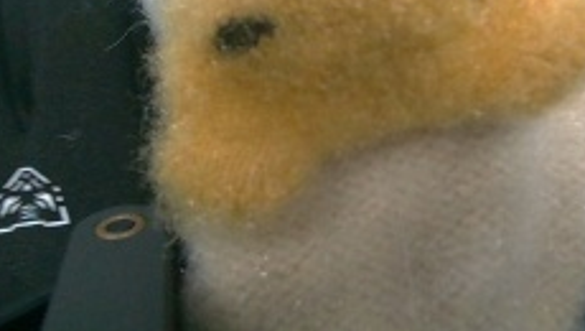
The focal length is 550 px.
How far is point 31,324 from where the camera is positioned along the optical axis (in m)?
0.073

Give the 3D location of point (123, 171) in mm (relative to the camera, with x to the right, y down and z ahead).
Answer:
(-35, 1, 118)

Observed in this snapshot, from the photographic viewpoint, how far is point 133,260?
73 millimetres

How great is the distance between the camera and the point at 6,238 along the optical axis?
115 mm

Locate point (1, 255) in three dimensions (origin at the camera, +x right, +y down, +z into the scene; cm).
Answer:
(-5.7, 1.8, 11.4)

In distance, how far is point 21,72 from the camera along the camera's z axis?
4.77 inches

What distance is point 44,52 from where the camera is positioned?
121 millimetres

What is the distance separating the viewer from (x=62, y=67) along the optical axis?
0.395 ft

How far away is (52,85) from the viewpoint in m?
0.120

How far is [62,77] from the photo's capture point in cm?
12.0

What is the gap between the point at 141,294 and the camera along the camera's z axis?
0.067m
